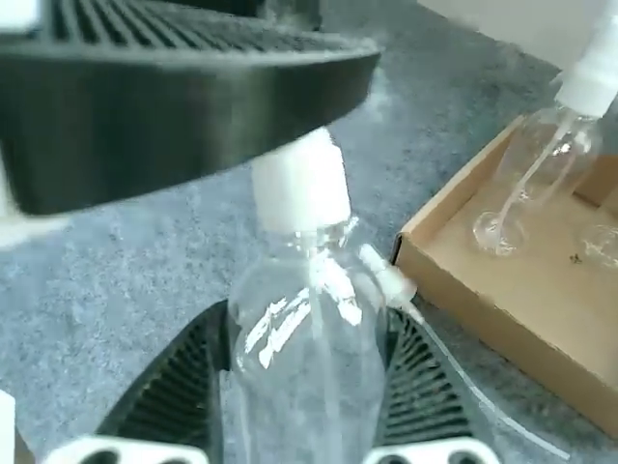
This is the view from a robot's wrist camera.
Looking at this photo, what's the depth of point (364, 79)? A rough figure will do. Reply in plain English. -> I'd estimate 113 mm.
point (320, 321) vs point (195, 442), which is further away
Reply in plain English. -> It would be point (320, 321).
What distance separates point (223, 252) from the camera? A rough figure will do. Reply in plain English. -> Somewhere near 276 mm.
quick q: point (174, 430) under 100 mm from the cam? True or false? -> true
